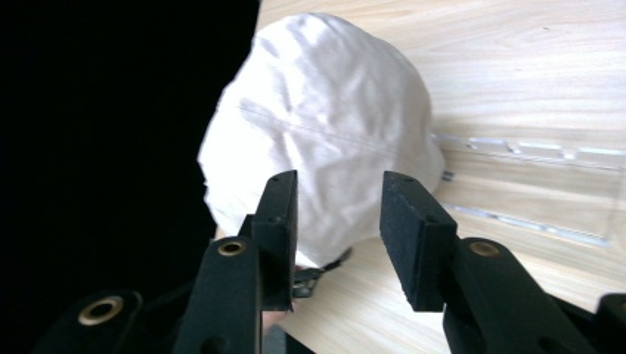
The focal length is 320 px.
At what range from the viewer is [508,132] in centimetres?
32.3

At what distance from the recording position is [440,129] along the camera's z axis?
14.54 inches

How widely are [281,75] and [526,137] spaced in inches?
10.00

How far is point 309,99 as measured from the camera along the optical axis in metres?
0.206

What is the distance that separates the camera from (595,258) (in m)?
0.273

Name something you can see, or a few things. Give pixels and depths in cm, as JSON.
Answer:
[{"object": "stand", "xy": [532, 192], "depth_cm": 30.6}]

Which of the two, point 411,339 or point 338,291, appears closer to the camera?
point 411,339

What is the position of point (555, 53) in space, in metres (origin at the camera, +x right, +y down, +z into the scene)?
(0.231, -0.117, 0.302)

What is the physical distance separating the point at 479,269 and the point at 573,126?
0.307m

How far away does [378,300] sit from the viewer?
40.3cm

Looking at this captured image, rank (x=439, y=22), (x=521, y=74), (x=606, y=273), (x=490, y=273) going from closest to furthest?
(x=490, y=273) → (x=606, y=273) → (x=521, y=74) → (x=439, y=22)

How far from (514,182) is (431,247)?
294 mm

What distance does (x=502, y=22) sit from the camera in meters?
0.336

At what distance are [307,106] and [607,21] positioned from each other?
286 millimetres

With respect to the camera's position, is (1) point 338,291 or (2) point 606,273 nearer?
(2) point 606,273

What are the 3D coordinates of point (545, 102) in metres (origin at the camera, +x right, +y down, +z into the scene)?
(0.223, -0.071, 0.304)

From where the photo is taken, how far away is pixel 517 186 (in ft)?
1.031

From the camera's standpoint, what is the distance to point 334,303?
44.7 cm
